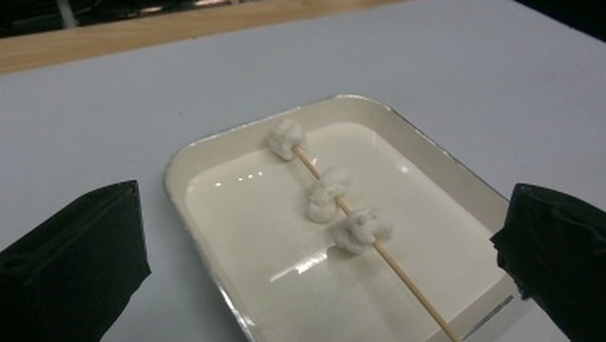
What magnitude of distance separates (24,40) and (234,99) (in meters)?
0.211

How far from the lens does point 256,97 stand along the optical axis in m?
0.259

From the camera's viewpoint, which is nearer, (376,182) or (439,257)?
(439,257)

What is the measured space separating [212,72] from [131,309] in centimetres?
18.4

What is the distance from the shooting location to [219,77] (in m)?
0.270

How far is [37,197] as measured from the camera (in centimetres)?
17.6

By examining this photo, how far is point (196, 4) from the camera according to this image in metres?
1.736

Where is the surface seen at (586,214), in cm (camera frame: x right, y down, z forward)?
(5.2, 0.8, 6.8)

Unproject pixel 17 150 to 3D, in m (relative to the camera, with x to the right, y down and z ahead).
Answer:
(-0.161, -0.011, 0.195)

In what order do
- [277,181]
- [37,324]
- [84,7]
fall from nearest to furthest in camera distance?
[37,324] → [277,181] → [84,7]

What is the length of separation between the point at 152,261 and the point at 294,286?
66 mm

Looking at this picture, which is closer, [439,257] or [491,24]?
[439,257]

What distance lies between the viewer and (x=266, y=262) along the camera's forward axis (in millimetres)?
168

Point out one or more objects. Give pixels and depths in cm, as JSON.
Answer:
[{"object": "wooden skewer", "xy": [401, 271], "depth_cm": 16.2}]

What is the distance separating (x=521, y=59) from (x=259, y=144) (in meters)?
0.290

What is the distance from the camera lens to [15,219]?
0.165 meters

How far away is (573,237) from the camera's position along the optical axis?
0.217 ft

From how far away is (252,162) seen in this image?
0.211 meters
